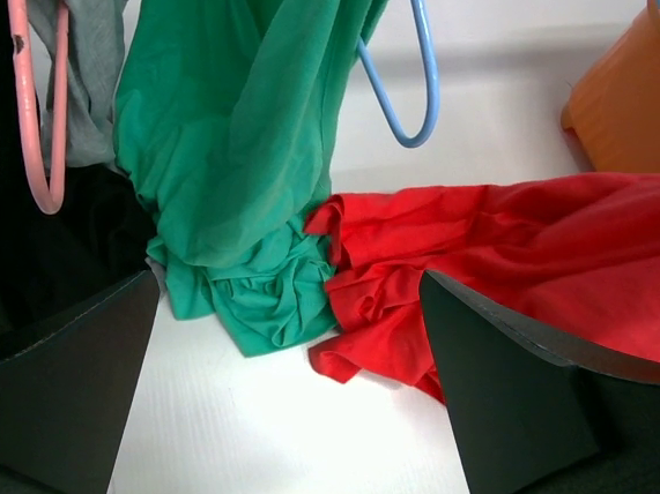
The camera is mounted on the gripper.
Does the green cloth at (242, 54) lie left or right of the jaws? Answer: left
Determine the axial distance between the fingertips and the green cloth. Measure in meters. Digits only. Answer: 0.238
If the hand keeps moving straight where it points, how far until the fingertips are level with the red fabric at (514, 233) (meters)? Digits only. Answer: 0.176
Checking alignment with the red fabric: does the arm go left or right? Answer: right
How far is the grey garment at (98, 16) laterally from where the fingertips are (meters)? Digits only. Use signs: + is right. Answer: -0.099
